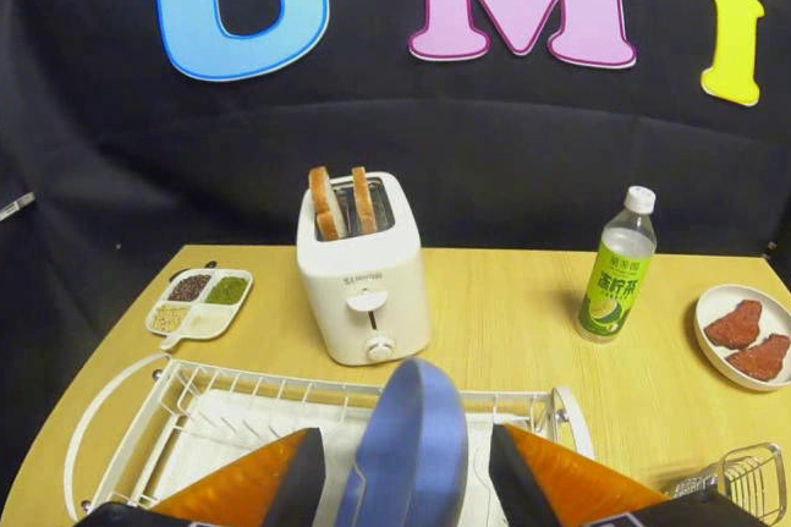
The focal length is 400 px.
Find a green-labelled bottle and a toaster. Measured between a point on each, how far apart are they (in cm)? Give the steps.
Green-labelled bottle: at (626, 246), depth ≈ 35.7 cm
Toaster: at (361, 270), depth ≈ 34.6 cm
Offset in the image plane ≈ 26.1 cm
Depth offset = 35.7 - 34.6 = 1.1 cm
Total distance = sqrt(offset in the image plane^2 + depth offset^2) = sqrt(26.1^2 + 1.1^2) = 26.1 cm
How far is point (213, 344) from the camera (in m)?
0.48
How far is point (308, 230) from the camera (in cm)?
38.7
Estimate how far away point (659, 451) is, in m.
0.31
